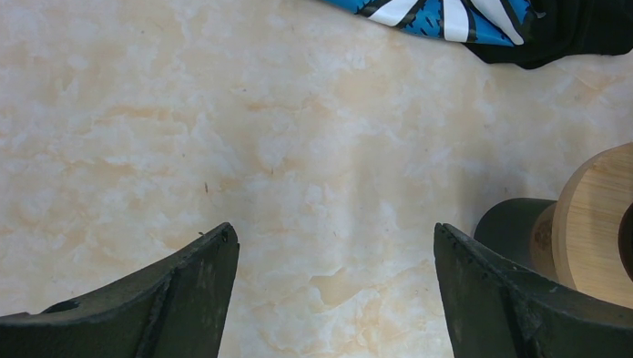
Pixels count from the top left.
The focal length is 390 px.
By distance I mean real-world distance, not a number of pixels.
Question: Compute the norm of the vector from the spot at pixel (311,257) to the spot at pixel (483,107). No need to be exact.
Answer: Approx. 21 cm.

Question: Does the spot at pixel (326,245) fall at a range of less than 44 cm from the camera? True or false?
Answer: True.

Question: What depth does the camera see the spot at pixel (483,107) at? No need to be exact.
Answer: Approx. 36 cm.

